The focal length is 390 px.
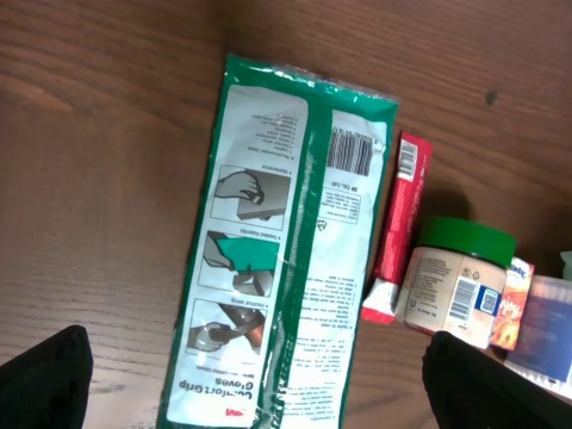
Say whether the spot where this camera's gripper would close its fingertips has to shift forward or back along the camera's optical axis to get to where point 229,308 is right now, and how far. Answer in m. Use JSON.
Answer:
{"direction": "forward", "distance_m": 0.167}

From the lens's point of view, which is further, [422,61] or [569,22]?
[569,22]

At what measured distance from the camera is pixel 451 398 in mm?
86

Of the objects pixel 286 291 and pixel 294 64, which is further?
pixel 294 64

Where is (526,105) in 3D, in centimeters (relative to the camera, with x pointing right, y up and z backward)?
(22.3, 10.1, -37.1)

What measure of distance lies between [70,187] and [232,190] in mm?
109

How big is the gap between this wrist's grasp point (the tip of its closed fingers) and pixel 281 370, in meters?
0.194

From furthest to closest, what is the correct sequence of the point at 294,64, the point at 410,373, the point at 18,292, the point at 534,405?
the point at 410,373, the point at 294,64, the point at 18,292, the point at 534,405

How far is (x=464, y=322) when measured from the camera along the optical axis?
0.263 meters

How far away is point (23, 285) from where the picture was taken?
24.0cm

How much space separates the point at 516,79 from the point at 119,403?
1.407 ft

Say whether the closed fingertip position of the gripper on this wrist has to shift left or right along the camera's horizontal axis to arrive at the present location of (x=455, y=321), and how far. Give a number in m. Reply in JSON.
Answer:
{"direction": "right", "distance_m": 0.119}

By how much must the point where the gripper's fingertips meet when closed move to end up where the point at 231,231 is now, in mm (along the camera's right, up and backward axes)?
(-31, 22, -170)

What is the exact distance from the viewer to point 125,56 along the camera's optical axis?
263 millimetres

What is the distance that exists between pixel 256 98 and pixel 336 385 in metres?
0.220

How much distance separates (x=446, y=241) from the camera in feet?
0.905

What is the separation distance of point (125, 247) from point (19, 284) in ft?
0.229

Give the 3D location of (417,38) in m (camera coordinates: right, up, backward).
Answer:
(0.112, 0.151, -0.337)

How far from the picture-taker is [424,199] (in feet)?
1.098

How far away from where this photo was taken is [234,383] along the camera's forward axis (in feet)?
0.866

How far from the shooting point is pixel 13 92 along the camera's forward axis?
241mm

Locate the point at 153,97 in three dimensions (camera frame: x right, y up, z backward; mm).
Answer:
(-94, 83, -268)

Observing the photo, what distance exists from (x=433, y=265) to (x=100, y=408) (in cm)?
24.8

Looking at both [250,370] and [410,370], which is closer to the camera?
[250,370]

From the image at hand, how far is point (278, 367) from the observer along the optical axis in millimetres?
272

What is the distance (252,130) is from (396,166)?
12.5 centimetres

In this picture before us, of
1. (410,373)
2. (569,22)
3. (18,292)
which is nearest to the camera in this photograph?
(18,292)
